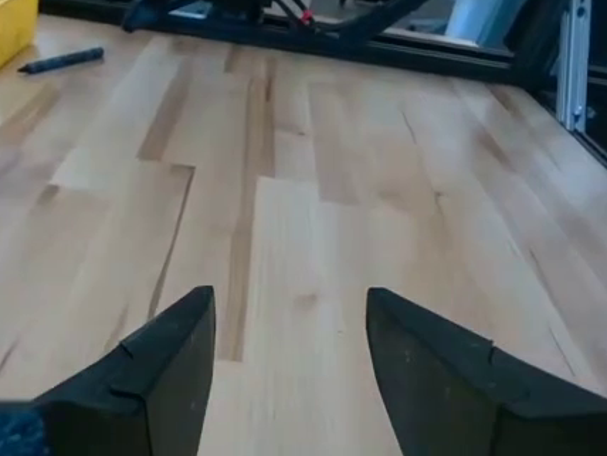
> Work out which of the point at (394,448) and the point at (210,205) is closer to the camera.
The point at (394,448).
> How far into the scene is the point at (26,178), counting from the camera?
~26.9cm.
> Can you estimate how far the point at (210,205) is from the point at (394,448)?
~17.1cm.
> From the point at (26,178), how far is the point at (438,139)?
~33.8cm.
